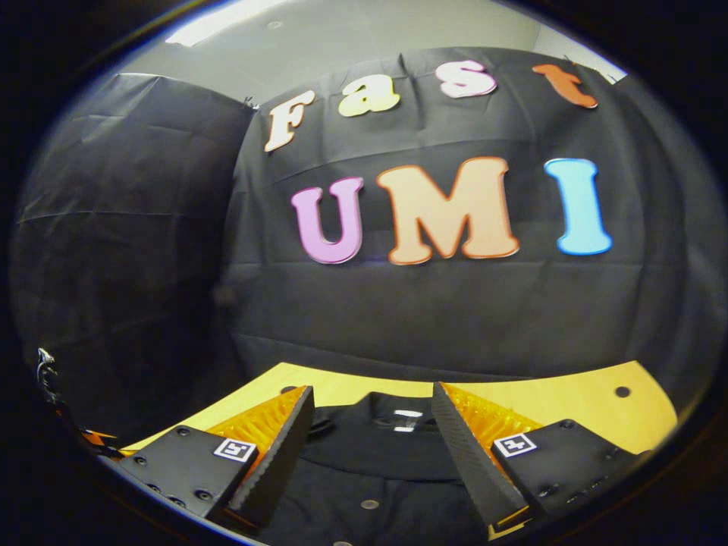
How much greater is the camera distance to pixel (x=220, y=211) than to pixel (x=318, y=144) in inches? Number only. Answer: 8.8
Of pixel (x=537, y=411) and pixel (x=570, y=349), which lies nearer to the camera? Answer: pixel (x=537, y=411)
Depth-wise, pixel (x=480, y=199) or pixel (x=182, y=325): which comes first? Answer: pixel (x=480, y=199)
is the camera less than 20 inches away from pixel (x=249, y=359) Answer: No.
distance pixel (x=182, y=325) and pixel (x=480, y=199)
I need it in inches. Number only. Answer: 50.6
